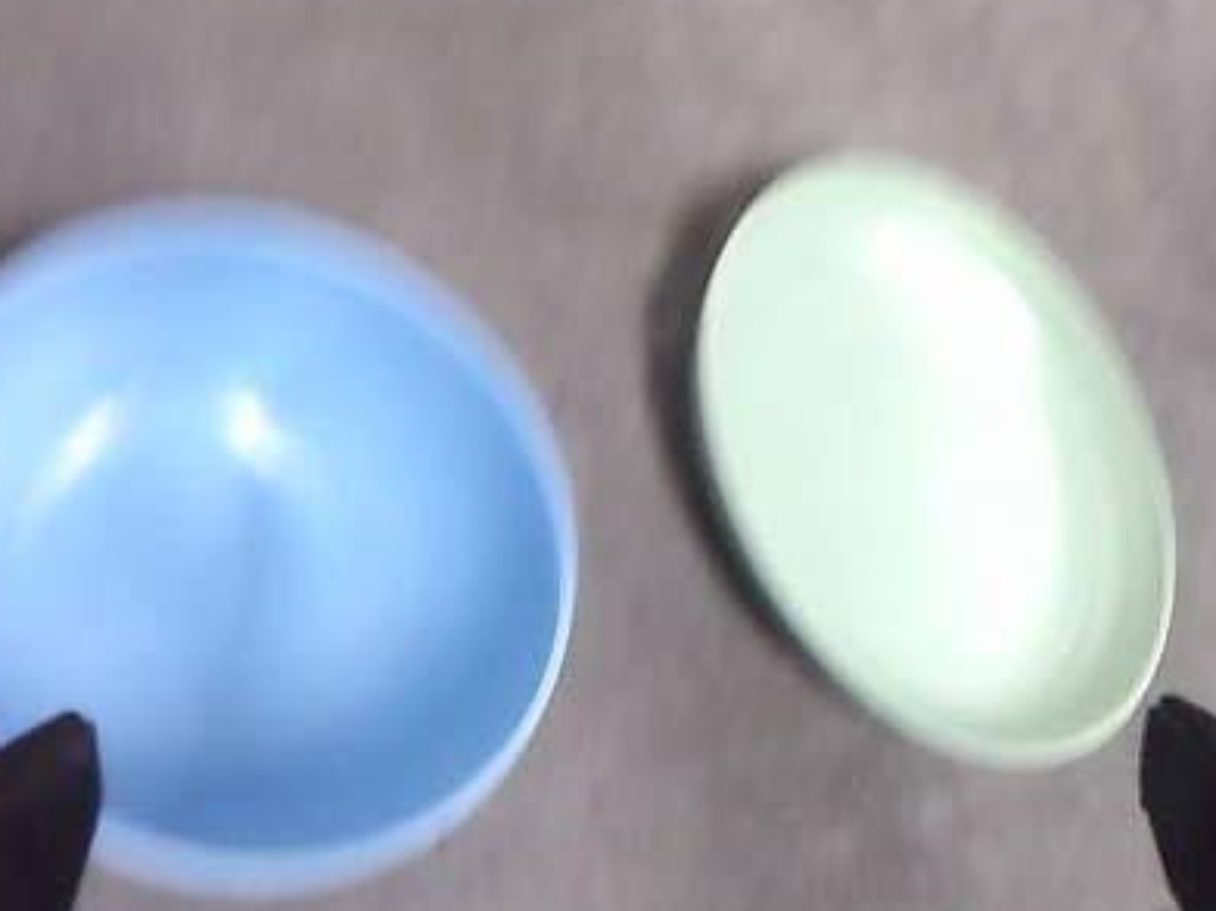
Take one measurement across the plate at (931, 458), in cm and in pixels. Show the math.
Actual size: about 20.0 cm
Opposite edges: (762, 190), (1106, 741)
Size in pixels = sqrt((1106 - 762)^2 + (741 - 190)^2) = 650 px
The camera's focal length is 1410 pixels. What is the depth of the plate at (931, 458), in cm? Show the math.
Depth = focal length * actual size / size in pixels = 1410 * 20.0 / 650 = 43.4 cm
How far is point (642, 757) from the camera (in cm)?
36.7
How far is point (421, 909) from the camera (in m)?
0.322
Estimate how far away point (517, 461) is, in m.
0.324
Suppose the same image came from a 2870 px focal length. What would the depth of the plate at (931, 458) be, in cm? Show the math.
Depth = focal length * actual size / size in pixels = 2870 * 20.0 / 650 = 88.3 cm
